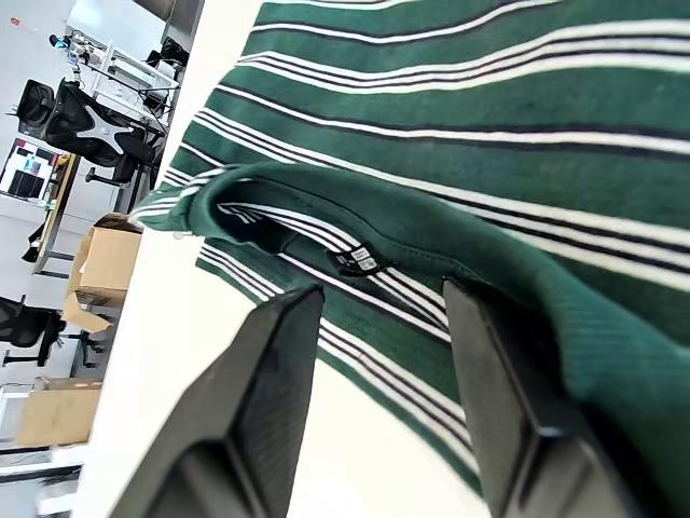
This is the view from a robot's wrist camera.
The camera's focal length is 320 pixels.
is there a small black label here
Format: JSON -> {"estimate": true}
